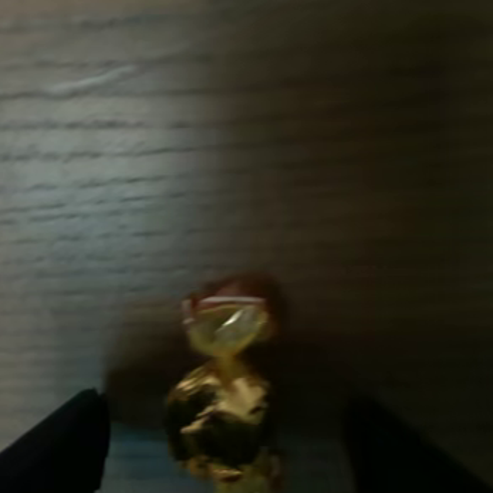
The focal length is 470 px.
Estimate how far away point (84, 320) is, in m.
0.10
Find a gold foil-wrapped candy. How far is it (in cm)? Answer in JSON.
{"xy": [218, 418], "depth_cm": 8.9}
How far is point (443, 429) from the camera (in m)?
0.10
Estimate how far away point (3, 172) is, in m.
0.09
